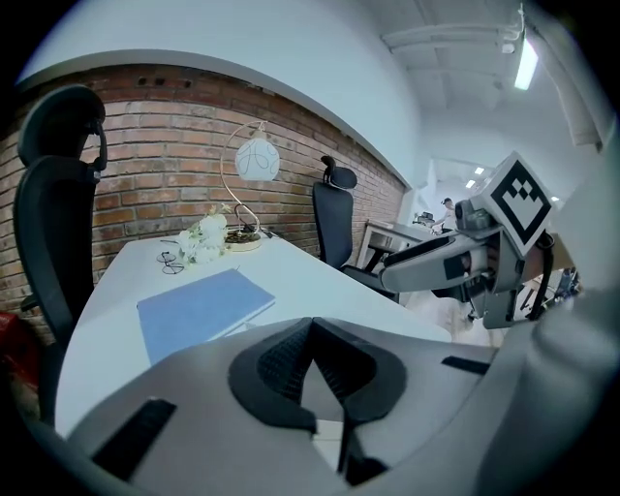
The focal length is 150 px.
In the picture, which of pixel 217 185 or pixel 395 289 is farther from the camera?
pixel 217 185

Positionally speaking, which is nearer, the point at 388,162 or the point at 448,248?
the point at 448,248

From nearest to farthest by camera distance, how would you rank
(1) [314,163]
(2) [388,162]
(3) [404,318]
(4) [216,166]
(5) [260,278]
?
(3) [404,318] < (5) [260,278] < (4) [216,166] < (1) [314,163] < (2) [388,162]

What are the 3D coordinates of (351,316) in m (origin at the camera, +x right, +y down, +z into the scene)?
(0.075, 0.128, 0.259)

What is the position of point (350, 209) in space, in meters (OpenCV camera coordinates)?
(0.279, -0.278, 1.019)

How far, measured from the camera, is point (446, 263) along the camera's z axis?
9.9 cm

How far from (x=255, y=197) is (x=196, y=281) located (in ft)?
1.77

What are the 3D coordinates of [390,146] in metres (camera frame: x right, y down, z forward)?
(0.800, -1.024, 1.203)

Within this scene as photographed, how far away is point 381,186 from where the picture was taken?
1.59 meters

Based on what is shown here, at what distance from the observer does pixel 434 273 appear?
0.347 ft

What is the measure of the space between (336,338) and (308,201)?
3.046 ft

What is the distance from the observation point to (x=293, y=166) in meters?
0.76

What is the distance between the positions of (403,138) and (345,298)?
2.07 metres

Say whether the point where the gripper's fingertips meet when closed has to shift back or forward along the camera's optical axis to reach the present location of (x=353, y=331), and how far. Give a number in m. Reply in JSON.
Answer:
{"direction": "back", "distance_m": 0.029}

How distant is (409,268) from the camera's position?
4.61 inches

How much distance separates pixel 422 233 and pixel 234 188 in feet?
6.61

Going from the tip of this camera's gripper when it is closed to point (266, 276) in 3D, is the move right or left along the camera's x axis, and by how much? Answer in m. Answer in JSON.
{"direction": "left", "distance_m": 0.115}

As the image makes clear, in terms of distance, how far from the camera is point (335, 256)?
2.828 ft

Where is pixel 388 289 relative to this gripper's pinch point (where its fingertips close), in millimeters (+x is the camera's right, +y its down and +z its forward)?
(67, -14, 21)

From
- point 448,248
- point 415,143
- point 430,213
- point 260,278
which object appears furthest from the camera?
point 430,213

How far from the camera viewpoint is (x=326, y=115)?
0.67m

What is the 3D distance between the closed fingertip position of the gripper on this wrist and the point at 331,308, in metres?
0.18

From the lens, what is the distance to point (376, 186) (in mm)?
1512

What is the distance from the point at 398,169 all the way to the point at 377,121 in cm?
77.3

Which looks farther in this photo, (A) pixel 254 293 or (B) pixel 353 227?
(B) pixel 353 227

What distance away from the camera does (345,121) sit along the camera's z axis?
2.339 ft

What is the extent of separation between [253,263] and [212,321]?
8.52 inches
